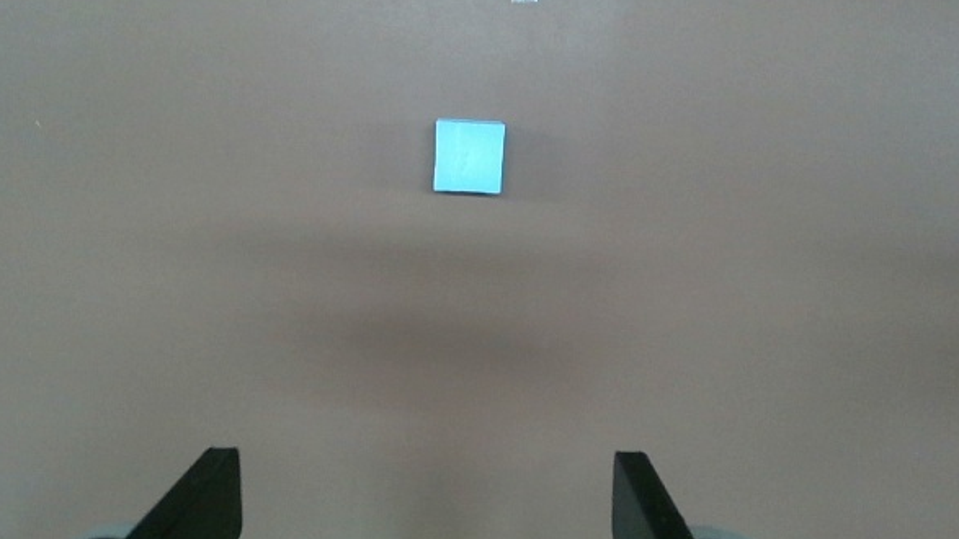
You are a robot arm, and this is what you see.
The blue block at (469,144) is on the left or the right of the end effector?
Right.
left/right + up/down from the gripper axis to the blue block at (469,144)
You'd move 0.4 in right and 3.8 in up.
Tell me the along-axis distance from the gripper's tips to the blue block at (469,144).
The blue block at (469,144): 15.8 in.
